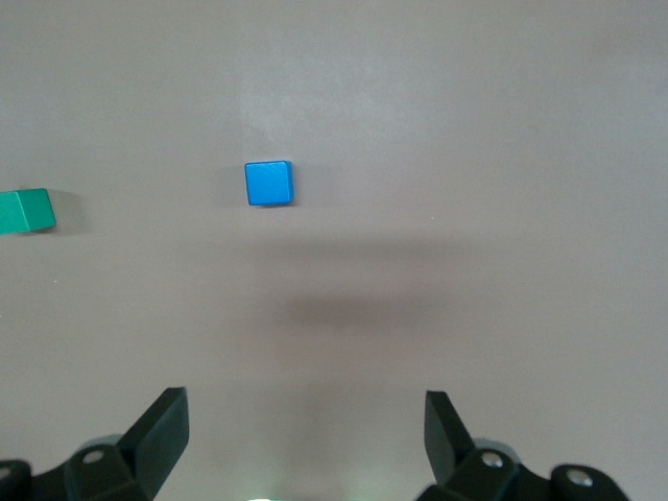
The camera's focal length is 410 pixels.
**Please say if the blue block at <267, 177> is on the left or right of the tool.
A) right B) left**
B) left

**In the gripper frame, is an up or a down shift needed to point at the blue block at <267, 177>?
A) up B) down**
A) up

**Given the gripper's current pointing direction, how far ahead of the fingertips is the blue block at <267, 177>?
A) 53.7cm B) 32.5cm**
B) 32.5cm

